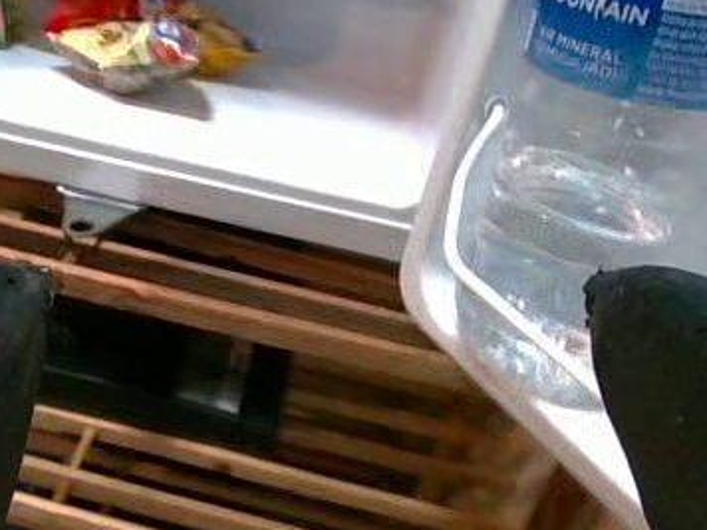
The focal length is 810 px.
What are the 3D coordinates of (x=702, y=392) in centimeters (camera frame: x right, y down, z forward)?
(3.3, 1.2, 8.2)

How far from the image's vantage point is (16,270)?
0.087 m

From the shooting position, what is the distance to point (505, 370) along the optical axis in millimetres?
272

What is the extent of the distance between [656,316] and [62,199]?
408 millimetres

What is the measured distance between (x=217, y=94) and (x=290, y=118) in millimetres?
50

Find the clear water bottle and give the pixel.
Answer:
(630, 116)

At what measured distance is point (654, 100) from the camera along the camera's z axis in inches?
8.41

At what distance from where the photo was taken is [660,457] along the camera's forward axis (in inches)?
3.60

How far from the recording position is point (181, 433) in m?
0.549

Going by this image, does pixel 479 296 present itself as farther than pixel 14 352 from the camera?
Yes

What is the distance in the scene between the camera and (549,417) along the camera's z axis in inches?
10.37

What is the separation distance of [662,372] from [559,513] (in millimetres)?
414

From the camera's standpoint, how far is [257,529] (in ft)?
1.694

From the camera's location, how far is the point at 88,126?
1.412 ft

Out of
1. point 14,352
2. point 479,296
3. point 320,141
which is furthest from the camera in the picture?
point 320,141

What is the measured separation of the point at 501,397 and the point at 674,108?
11.3 cm

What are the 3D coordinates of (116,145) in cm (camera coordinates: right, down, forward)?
(-13.0, -6.5, 42.4)

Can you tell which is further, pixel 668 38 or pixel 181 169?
pixel 181 169
